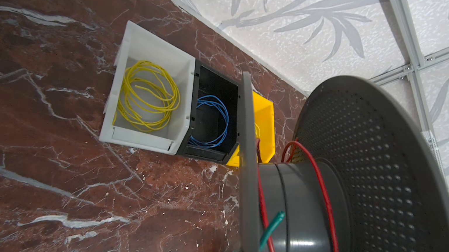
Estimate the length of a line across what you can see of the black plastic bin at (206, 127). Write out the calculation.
Real size ≈ 18.2 cm
Edges: (205, 159), (223, 75)
Size in the image = √((223 - 205)² + (159 - 75)²) = 86 px
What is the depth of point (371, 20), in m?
0.582
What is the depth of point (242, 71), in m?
0.609
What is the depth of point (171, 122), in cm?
40.1
